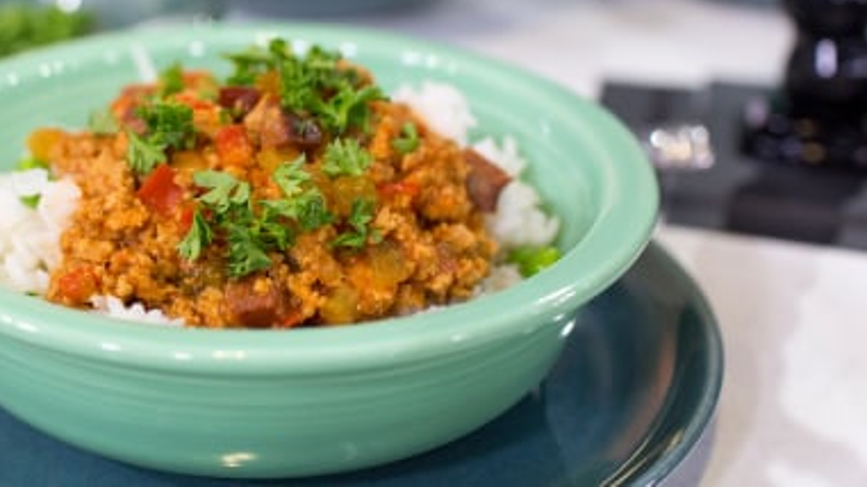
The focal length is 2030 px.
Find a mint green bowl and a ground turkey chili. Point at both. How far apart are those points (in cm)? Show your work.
Mint green bowl: pixel (251, 365), depth ~ 39.4 cm
Ground turkey chili: pixel (271, 196), depth ~ 45.5 cm
Gap across the image ~ 3.2 cm
Depth gap = 45.5 - 39.4 = 6.1 cm
Straight-line distance = sqrt(gap across the image**2 + depth gap**2) = sqrt(3.2**2 + 6.1**2) = 6.9 cm
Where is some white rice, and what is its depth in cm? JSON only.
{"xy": [42, 224], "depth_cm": 47.7}
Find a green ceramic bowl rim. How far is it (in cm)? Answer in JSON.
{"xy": [269, 344], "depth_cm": 39.6}
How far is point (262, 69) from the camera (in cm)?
50.8
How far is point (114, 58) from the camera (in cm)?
54.5
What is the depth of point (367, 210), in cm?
45.5
